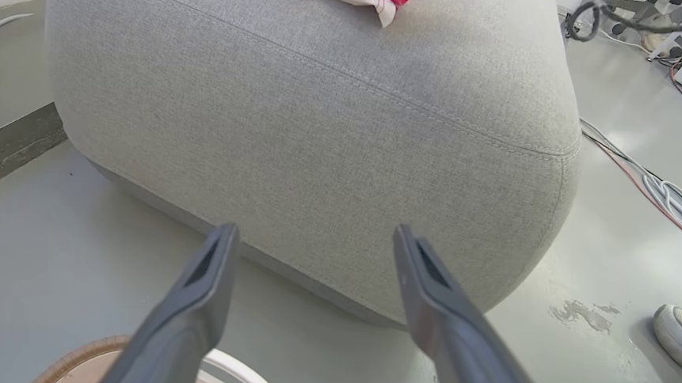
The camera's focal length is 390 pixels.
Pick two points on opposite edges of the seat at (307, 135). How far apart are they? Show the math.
True span: about 51.9 cm
Edges: (67, 135), (581, 135)
Span in the image = 581 - 67 = 514 px
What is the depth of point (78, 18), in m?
0.348
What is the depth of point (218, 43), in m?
0.315
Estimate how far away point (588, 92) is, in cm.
135.7
